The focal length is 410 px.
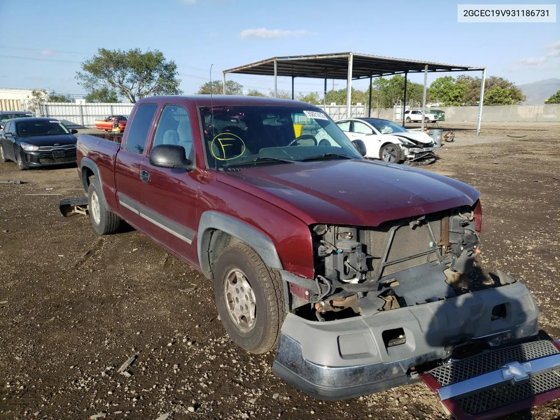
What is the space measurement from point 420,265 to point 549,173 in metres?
11.1

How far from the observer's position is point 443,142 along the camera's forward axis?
73.2 feet

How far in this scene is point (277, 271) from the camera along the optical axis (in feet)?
8.85

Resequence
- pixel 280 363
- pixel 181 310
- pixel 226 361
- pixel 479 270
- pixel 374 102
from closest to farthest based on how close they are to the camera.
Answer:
pixel 280 363
pixel 226 361
pixel 181 310
pixel 479 270
pixel 374 102

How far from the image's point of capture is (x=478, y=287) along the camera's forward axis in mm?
4141

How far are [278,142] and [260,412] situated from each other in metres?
2.21

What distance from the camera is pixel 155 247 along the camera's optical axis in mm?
5512

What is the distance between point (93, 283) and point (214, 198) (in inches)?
84.5

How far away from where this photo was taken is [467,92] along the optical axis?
6919 cm

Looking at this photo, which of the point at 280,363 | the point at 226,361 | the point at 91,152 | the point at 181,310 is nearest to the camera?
the point at 280,363

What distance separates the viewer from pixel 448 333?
2461 mm

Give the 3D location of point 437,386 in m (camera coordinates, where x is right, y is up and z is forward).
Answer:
(0.90, -1.01, 2.36)

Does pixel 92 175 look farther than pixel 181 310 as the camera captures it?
Yes

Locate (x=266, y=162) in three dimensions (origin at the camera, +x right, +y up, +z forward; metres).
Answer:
(-0.11, 0.40, 3.48)

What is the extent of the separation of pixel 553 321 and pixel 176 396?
123 inches

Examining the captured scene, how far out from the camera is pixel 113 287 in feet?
14.2

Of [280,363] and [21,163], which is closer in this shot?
[280,363]

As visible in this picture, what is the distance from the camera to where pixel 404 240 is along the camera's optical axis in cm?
280

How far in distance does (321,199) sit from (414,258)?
839mm

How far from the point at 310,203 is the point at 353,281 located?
547mm

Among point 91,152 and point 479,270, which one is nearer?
point 479,270

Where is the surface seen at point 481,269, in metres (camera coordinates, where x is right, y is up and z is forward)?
(2.27, -0.67, 4.65)

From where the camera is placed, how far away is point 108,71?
48.9m
